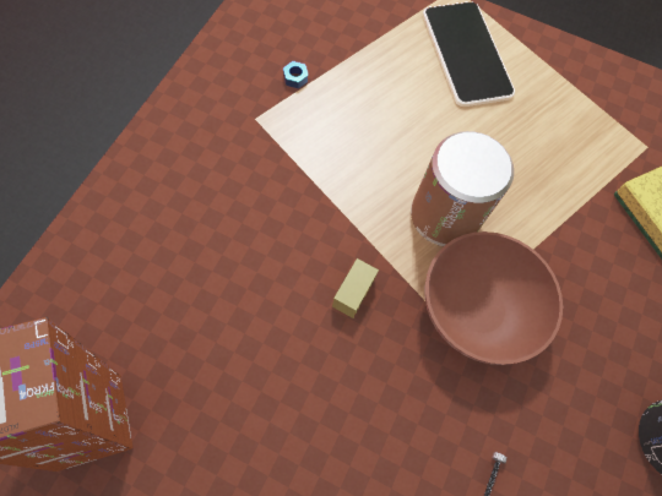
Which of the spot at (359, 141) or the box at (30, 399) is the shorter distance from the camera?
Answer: the box at (30, 399)
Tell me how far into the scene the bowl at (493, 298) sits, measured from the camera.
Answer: 24.1 inches
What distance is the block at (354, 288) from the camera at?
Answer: 22.8 inches
